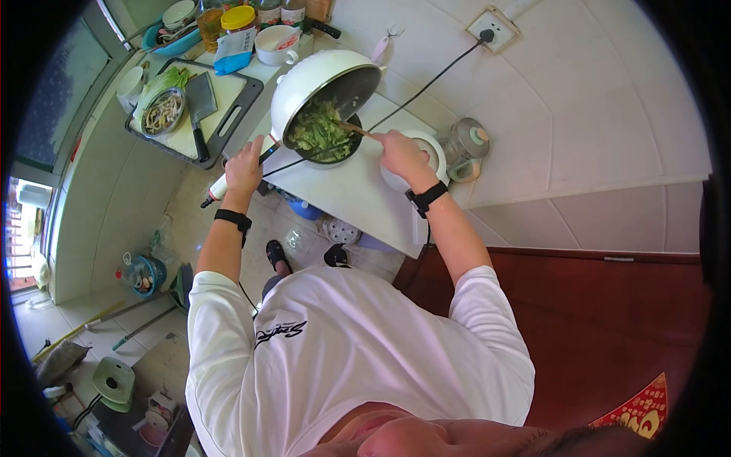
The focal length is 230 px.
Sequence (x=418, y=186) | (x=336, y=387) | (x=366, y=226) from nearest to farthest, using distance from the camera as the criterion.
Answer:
(x=336, y=387)
(x=418, y=186)
(x=366, y=226)

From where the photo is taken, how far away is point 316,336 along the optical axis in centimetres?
26.3

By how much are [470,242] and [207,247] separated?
0.463 meters

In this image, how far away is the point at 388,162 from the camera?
17.43 inches

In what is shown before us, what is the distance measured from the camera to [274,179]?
64.9cm

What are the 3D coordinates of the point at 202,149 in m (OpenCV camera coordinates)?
(-0.380, -0.200, 0.438)

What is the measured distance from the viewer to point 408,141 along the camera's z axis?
1.408 feet

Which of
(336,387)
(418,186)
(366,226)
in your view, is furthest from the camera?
(366,226)

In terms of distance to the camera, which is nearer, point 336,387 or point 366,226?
point 336,387

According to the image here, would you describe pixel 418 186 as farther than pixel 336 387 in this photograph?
Yes

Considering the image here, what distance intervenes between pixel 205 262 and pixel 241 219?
0.123 m

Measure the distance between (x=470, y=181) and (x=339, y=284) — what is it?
0.564 meters

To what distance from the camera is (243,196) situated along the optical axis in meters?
0.419

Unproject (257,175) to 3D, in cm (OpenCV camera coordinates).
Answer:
(-22.7, -12.5, 46.2)

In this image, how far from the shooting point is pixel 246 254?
126.7cm

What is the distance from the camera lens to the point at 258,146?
439 mm

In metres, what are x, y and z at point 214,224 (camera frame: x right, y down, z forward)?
(-0.269, -0.015, 0.368)

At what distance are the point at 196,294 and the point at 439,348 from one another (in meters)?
0.357

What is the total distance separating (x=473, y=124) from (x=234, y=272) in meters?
0.773

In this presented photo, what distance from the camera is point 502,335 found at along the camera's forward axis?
0.260 m

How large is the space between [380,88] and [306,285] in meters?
0.688

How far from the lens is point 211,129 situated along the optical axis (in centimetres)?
46.3
